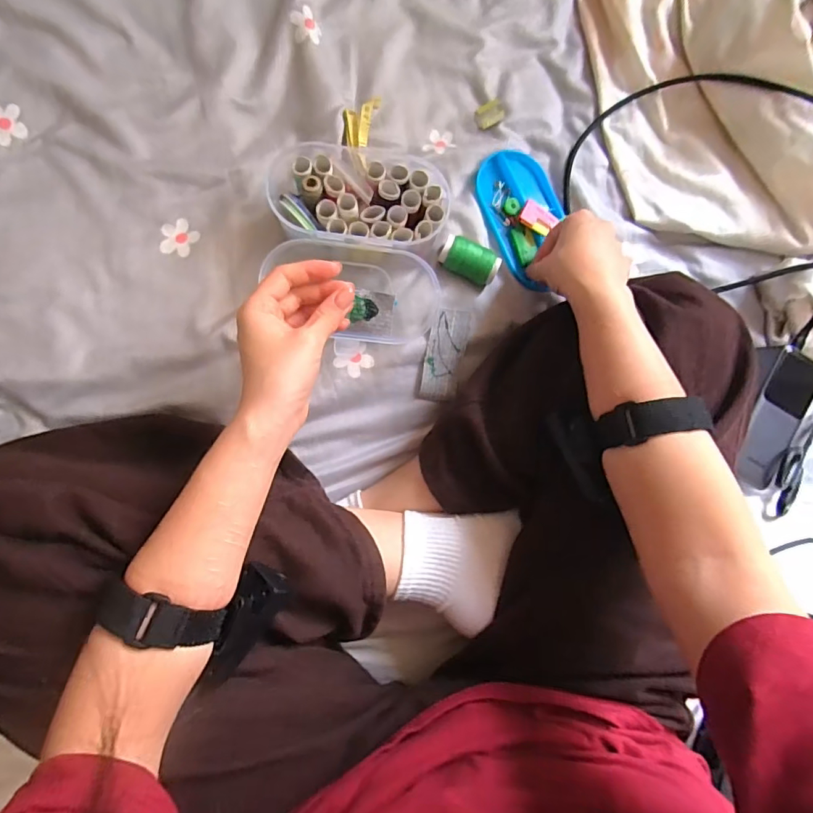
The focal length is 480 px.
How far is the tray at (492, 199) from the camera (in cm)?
46.1
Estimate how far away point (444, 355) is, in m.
0.436
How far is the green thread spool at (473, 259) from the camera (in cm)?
44.4
